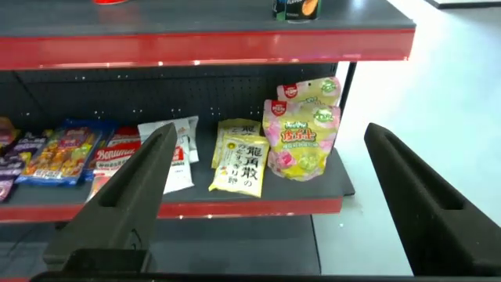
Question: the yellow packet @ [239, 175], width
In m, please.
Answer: About 0.117 m across.

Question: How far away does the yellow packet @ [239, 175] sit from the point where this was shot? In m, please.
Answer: 0.652 m or so.

